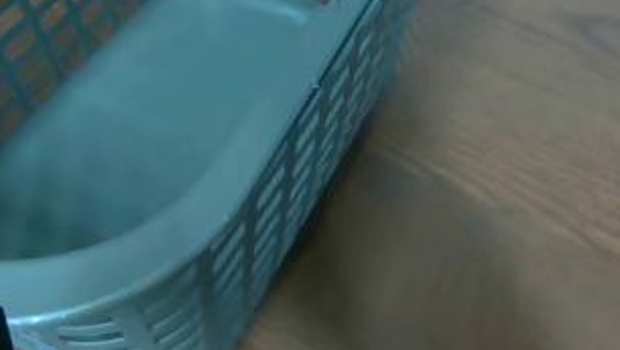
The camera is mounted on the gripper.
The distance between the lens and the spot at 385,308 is four hundred seventy-eight millimetres.
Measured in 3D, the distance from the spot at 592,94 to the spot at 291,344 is three hundred fifty-four millimetres.
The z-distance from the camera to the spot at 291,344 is four hundred sixty-two millimetres.
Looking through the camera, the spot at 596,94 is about five hundred ninety-three millimetres away.
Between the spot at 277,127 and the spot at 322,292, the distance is two hundred seventy-nine millimetres.
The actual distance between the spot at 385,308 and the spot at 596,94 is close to two hundred ninety-one millimetres.
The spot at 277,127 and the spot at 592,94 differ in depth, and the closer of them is the spot at 277,127.
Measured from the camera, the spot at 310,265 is four hundred ninety-five millimetres away.
